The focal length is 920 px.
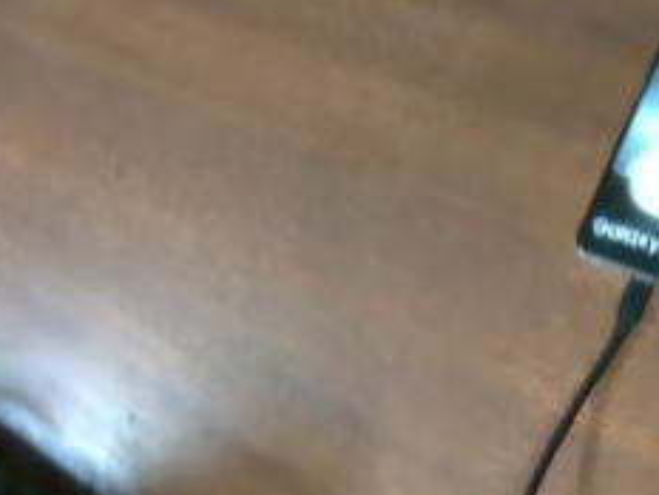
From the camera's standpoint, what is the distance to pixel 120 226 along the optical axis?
1.773 feet

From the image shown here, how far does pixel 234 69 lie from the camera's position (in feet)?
1.778

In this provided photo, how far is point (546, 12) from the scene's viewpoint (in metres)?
0.454

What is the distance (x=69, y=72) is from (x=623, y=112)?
0.357 metres

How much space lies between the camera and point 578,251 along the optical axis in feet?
1.308

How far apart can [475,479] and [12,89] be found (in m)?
0.409

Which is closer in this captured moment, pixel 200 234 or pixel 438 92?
pixel 438 92

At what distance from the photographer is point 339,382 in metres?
0.434

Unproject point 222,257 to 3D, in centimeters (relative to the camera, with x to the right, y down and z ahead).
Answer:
(-5.3, 0.5, 49.6)

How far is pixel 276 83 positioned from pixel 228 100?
31 millimetres

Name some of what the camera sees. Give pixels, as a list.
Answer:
- thin black charger cable (538, 476)

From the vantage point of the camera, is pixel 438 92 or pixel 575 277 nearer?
pixel 575 277

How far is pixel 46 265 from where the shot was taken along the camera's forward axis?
1.828 ft

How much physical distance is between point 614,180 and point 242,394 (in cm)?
20.5

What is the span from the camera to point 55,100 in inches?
23.88

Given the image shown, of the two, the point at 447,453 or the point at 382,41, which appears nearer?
the point at 447,453

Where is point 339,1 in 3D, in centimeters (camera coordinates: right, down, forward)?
(0.8, -13.7, 52.4)

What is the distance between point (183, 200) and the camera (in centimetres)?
52.4
